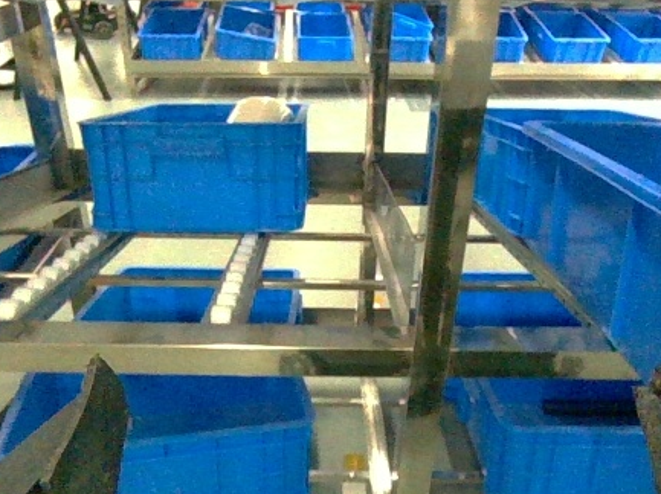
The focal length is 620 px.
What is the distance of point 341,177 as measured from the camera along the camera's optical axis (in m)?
1.293

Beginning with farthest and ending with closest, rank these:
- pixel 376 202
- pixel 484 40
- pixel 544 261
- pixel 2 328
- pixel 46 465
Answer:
pixel 376 202 → pixel 544 261 → pixel 2 328 → pixel 484 40 → pixel 46 465

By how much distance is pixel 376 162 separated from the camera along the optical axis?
1.264 meters

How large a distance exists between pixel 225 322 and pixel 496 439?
47.2cm

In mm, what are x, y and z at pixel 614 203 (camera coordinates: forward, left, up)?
(588, -272, 42)

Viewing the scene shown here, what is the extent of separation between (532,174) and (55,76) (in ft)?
2.913

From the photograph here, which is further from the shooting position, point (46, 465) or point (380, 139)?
point (380, 139)

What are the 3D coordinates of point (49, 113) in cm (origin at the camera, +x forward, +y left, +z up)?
(118.9, 54.1, 25.8)

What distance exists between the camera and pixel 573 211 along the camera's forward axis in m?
0.697

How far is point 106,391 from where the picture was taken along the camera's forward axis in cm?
9.0

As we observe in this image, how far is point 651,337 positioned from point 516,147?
44.8cm

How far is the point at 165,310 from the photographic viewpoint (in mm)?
1459

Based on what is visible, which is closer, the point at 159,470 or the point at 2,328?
the point at 2,328

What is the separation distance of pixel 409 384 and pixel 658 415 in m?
0.544

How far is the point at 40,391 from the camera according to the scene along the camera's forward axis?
3.162ft

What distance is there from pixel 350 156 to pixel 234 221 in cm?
44.0

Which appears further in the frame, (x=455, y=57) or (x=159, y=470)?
(x=159, y=470)

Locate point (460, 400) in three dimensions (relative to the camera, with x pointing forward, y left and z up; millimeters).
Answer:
(1129, -239, -284)

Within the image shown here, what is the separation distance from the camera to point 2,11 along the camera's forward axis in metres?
1.055

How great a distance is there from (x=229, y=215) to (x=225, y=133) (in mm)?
120

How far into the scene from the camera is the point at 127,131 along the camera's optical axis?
85.5cm

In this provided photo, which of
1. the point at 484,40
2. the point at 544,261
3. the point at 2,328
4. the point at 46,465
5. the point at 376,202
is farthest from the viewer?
the point at 376,202

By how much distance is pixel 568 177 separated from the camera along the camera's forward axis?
709mm
